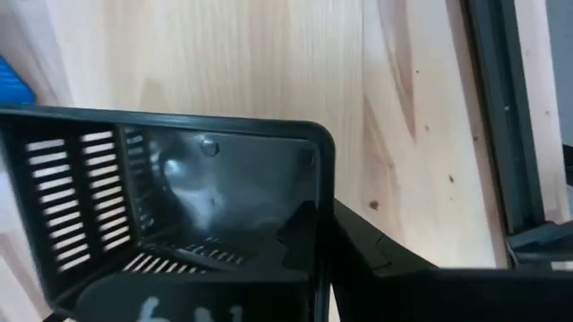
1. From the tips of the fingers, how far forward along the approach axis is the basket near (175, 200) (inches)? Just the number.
2.7
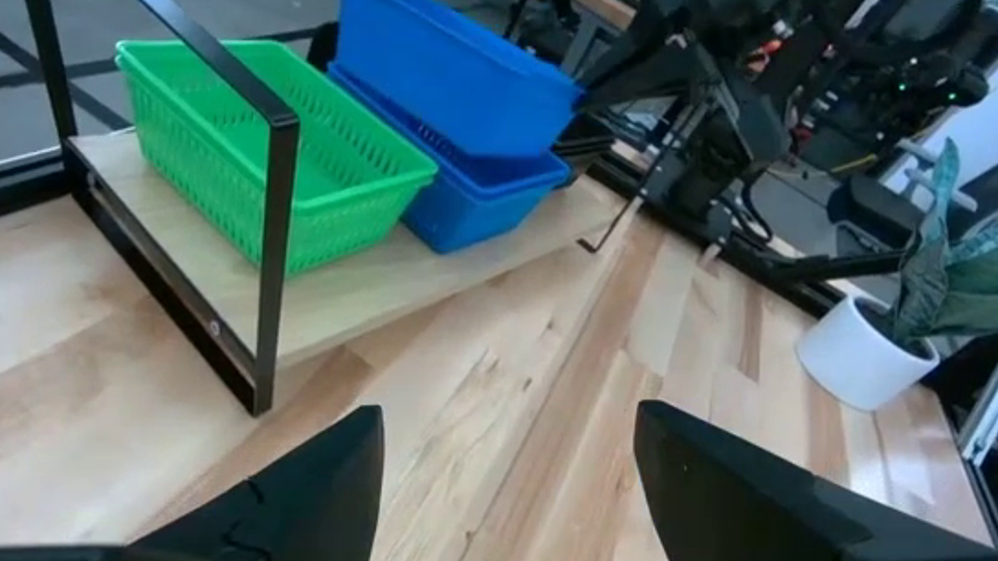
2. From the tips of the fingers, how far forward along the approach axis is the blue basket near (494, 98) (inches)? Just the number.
11.4
